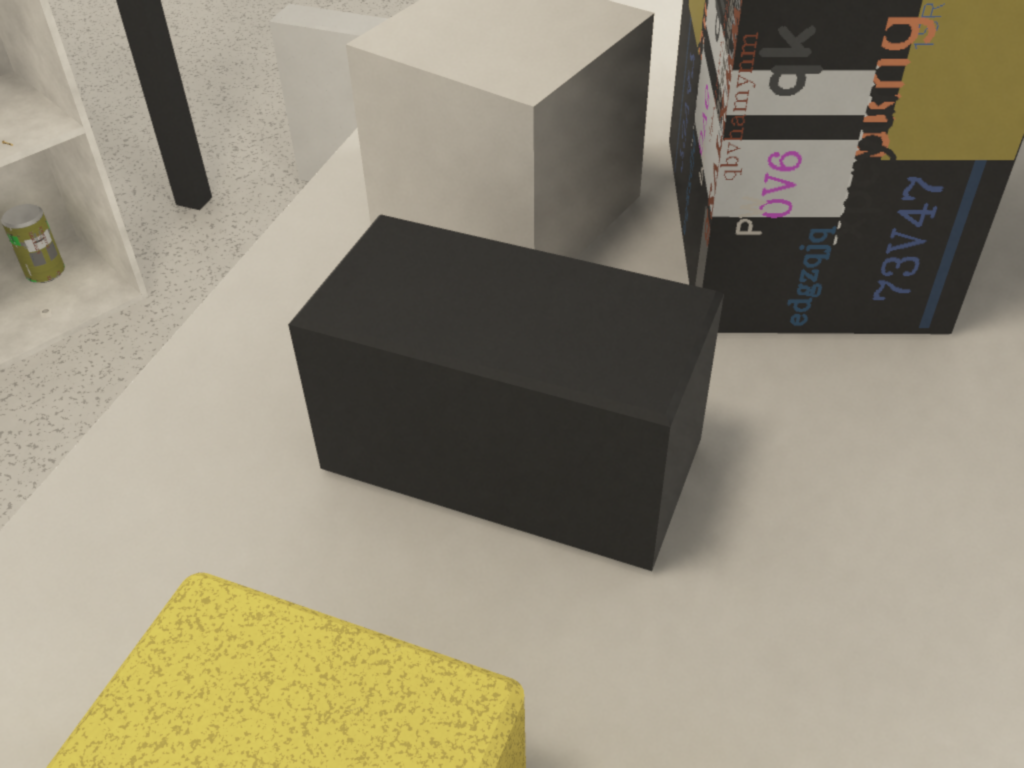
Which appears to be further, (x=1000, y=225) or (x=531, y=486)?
(x=1000, y=225)

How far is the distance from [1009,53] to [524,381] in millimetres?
128

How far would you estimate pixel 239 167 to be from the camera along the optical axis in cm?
205.1

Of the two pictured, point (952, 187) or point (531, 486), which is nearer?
point (531, 486)

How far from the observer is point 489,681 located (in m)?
0.17

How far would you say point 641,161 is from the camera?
0.32 meters

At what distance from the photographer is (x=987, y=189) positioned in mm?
249

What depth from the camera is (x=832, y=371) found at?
273 millimetres

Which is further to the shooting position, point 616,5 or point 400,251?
point 616,5

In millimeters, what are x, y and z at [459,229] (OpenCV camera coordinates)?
(-15, -44, 298)

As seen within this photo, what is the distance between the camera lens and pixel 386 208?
31.2 centimetres

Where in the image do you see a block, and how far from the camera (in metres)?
(510,383), 0.204 metres

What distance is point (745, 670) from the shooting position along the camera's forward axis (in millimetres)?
212

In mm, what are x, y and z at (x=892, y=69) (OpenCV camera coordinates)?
(83, -69, 229)

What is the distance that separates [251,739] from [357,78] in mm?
185

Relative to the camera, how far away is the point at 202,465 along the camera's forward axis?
0.25 m

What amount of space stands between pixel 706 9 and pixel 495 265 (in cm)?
9.7

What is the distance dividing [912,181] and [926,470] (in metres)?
0.07
